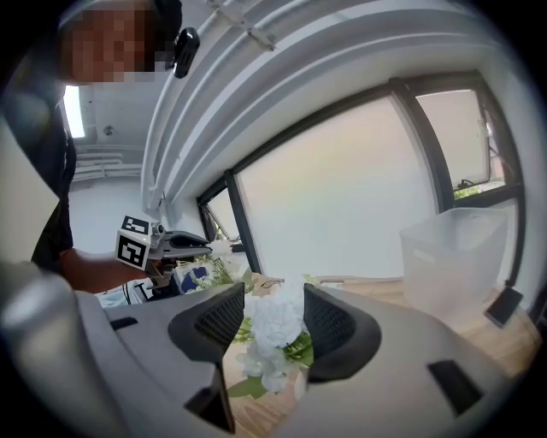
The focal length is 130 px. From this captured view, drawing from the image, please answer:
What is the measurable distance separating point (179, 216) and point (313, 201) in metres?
2.002

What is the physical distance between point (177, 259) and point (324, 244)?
946 mm

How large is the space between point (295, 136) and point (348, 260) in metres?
1.039

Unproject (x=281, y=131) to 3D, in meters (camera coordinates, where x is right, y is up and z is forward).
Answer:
(0.067, 0.699, 0.900)

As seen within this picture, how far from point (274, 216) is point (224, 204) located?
828mm

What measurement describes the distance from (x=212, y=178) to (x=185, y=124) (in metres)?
0.717

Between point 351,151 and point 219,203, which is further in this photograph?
point 219,203

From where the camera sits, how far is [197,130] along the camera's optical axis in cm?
84.7

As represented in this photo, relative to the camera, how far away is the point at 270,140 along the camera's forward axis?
3.225 ft

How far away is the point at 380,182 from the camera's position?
657 millimetres

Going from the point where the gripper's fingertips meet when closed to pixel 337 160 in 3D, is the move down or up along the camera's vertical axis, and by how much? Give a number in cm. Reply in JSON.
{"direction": "up", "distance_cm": 46.1}

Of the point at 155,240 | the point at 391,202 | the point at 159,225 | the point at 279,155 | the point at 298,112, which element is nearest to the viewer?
the point at 155,240

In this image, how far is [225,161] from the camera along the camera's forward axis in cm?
112.8

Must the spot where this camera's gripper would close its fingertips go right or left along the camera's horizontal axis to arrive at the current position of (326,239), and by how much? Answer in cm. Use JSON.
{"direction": "right", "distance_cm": 41.1}

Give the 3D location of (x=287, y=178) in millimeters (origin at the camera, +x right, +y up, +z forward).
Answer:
(118, 341, 1025)

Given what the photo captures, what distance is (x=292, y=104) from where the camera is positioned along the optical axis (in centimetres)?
63.6

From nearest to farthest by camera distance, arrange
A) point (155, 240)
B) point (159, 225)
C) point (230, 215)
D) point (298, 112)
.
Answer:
1. point (155, 240)
2. point (159, 225)
3. point (298, 112)
4. point (230, 215)

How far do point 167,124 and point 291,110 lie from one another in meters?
0.896

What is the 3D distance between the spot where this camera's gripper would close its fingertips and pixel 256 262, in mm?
1346

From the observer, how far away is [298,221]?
1.044 metres

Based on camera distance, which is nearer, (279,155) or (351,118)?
(351,118)

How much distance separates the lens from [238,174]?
1.334 meters

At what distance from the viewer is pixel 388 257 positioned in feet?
2.262

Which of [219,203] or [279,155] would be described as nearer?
[279,155]

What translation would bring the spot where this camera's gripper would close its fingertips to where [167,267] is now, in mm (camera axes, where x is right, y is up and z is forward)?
(-221, -49, 115)

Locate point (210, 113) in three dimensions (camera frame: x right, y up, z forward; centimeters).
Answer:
(-45.7, 78.1, 73.0)

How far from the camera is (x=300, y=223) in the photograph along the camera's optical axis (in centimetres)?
103.8
